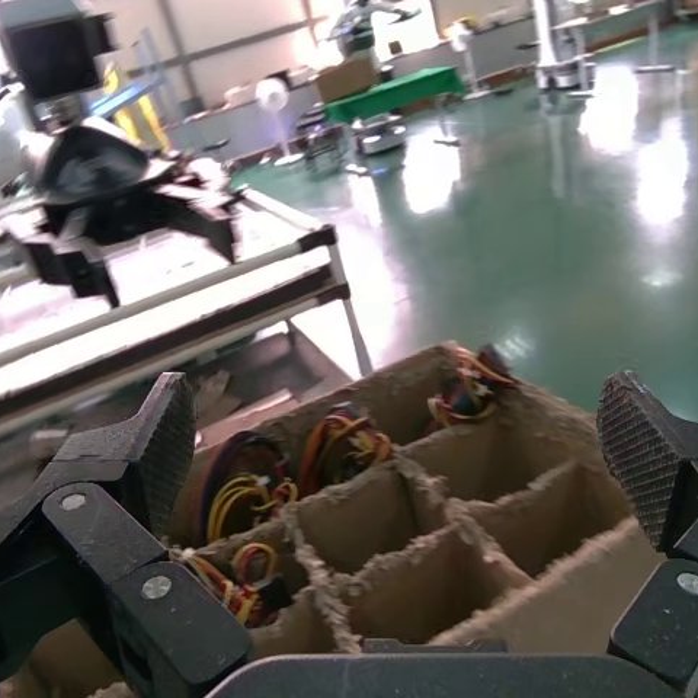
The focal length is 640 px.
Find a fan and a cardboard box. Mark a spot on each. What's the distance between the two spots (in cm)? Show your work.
Fan: at (272, 90), depth ≈ 665.9 cm
Cardboard box: at (345, 79), depth ≈ 561.4 cm
Gap in the image plane ≈ 84.8 cm
Depth gap = 665.9 - 561.4 = 104.5 cm
Straight-line distance = √(gap in the image plane² + depth gap²) = √(84.8² + 104.5²) = 134.6 cm
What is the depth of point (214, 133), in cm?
670.6
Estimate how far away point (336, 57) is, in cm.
617.6
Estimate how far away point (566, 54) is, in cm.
694.9
